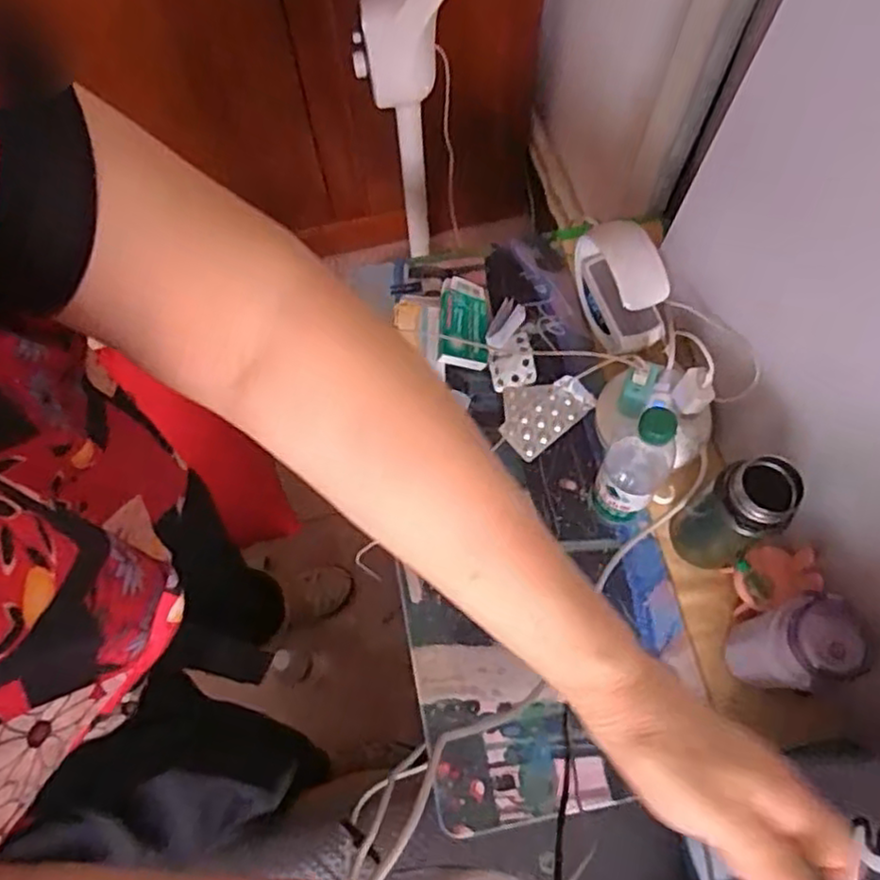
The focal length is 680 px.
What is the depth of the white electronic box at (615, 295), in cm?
81.4
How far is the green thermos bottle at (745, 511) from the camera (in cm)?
69.7
